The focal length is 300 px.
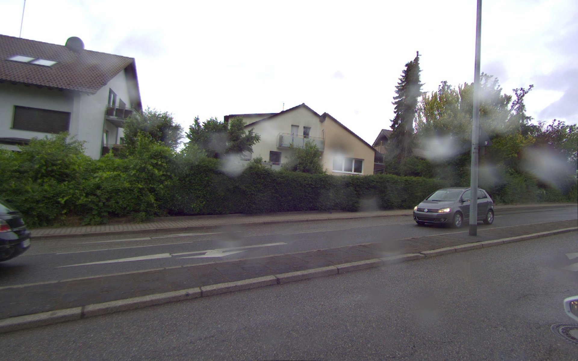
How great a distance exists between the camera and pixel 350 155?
29434mm

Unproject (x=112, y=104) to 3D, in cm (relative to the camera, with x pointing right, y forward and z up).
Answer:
(-1458, 2421, 612)

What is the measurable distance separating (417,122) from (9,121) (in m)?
31.3

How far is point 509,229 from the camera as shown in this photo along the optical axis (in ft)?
31.4

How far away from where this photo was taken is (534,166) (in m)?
34.5

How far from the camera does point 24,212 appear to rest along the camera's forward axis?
5.02 m

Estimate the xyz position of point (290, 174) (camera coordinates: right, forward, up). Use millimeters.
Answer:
(-32, 16350, 452)

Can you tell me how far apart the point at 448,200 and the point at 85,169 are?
15.0 meters

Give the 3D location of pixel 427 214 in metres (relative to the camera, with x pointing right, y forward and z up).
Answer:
(5.69, 12.33, -1.25)

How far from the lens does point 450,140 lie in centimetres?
2478

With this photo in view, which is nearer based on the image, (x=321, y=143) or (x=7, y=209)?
(x=7, y=209)

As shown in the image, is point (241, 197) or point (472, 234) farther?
point (241, 197)

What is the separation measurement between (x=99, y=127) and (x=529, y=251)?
82.4 feet

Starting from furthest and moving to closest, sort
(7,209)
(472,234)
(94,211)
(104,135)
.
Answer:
1. (104,135)
2. (94,211)
3. (472,234)
4. (7,209)

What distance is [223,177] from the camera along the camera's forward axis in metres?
14.2

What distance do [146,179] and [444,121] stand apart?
24130 millimetres

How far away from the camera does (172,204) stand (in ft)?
42.5

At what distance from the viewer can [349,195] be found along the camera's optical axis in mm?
18372

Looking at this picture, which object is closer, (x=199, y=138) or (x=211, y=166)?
(x=211, y=166)

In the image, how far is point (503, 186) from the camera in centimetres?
2889

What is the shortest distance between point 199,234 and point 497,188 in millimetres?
28692

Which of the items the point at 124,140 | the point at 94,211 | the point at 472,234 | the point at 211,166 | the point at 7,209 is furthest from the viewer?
the point at 124,140

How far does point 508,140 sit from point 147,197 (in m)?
29.7
